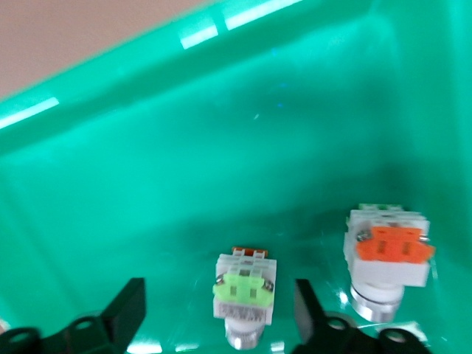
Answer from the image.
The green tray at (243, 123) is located 95 millimeters from the end effector's fingertips.
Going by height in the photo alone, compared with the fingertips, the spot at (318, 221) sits higher.
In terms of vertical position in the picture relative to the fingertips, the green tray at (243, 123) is further up.
